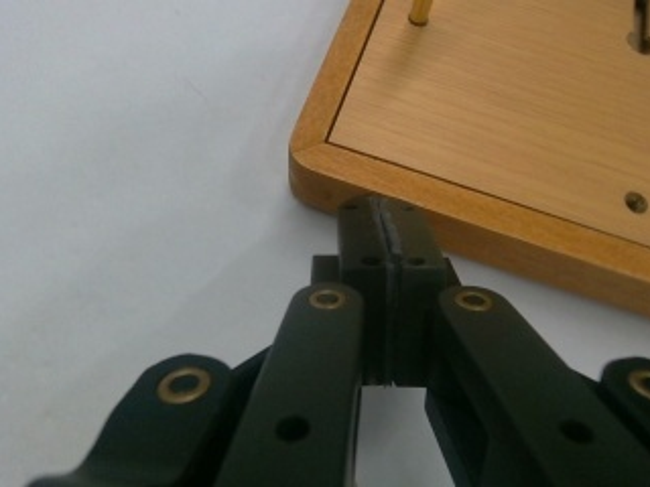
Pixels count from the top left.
How far does the spot at (557, 244) lie from the point of view of this shot?
(A) 13.2in
(B) 6.1in
(C) 9.0in
(D) 4.2in
D
Guess how far the spot at (604, 350) is from the lens.
(A) 9.2in
(B) 4.4in
B
How far away does the spot at (356, 163) sit from the point where this was shot?
(A) 17.6in
(B) 4.4in
(C) 8.8in
B
What's the as-the-crow-flies distance from the spot at (216, 317) to the spot at (557, 244)?
(A) 6.4in
(B) 3.4in
B
Tell me how far into the scene the spot at (380, 37) sits, measured from the camera.
(A) 9.2in
(B) 5.1in
(C) 16.9in
B
